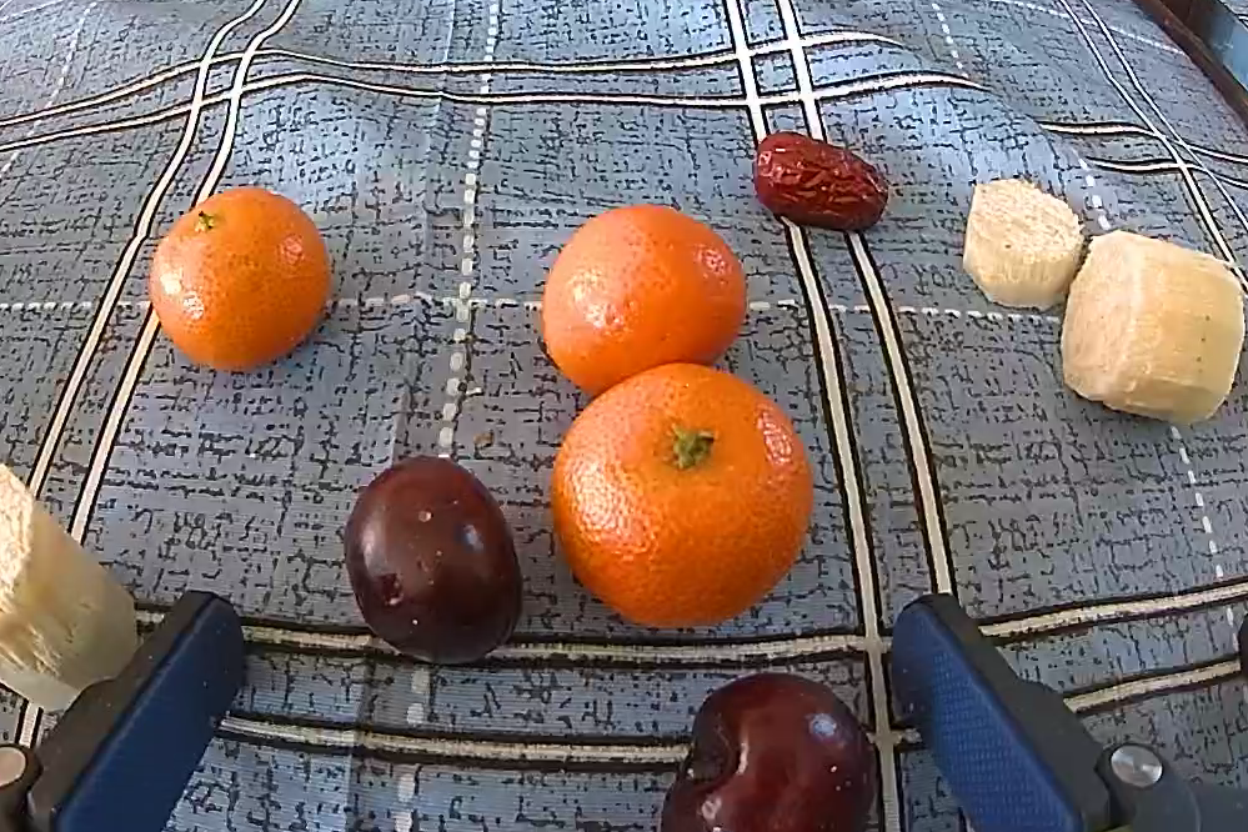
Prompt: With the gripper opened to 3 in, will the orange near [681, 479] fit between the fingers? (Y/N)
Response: Y.

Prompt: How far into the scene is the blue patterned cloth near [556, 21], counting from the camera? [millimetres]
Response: Maybe 209 mm.

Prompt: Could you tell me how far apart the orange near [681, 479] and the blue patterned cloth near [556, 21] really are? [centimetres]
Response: Roughly 16.3 cm.

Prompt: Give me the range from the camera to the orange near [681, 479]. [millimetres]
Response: Looks like 96 mm.

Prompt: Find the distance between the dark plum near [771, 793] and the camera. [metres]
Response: Approximately 0.078 m.

